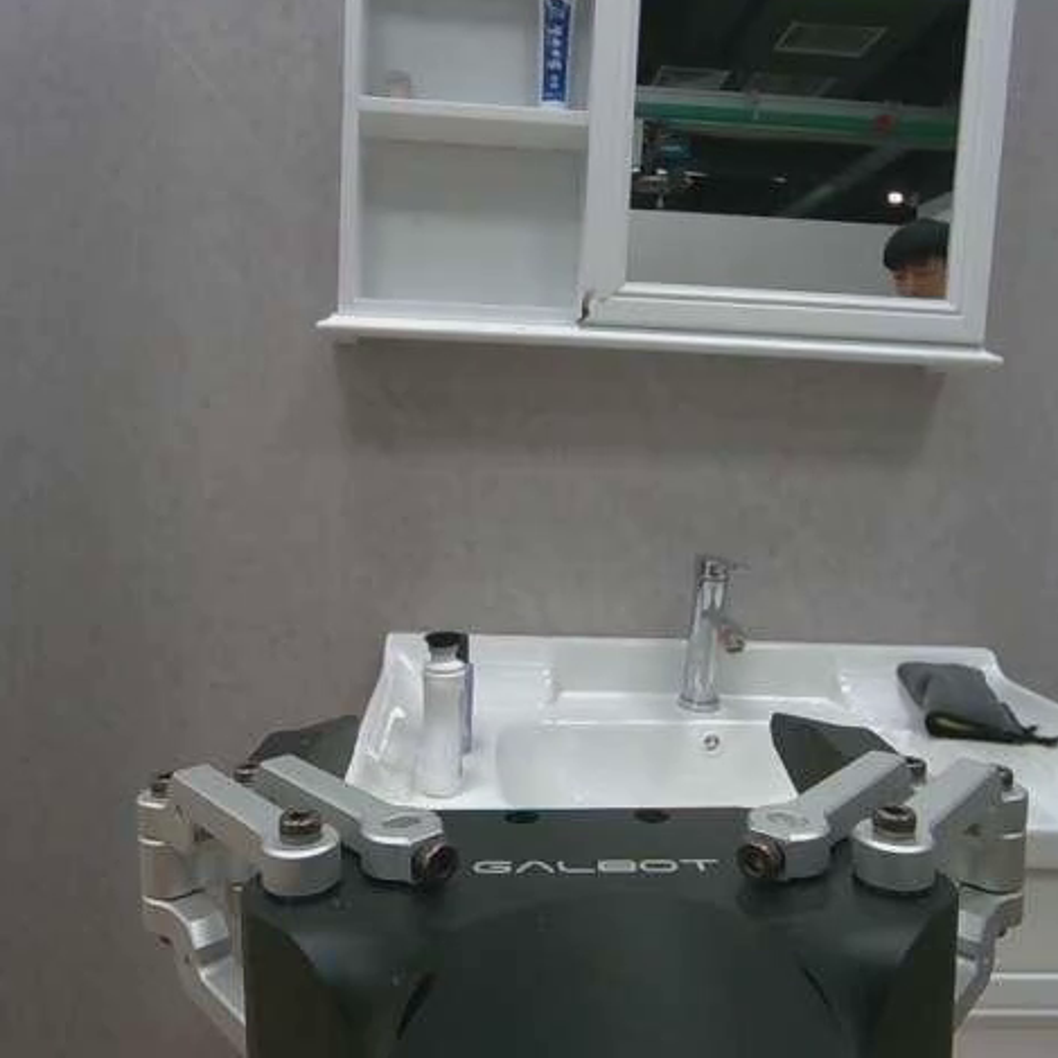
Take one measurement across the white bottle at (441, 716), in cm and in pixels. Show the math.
True span ≈ 12.9 cm
Opposite edges: (437, 795), (446, 648)
Apparent span = √((446 − 437)² + (795 − 648)²) = 147 px
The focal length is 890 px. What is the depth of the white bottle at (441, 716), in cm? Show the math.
Depth = focal length × true span ÷ apparent span = 890 × 12.9 ÷ 147 = 78.1 cm
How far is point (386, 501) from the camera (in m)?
1.10
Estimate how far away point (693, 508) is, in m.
1.12
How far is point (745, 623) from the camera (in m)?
1.15
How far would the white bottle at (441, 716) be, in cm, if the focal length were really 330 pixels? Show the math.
Depth = focal length × true span ÷ apparent span = 330 × 12.9 ÷ 147 = 29.0 cm
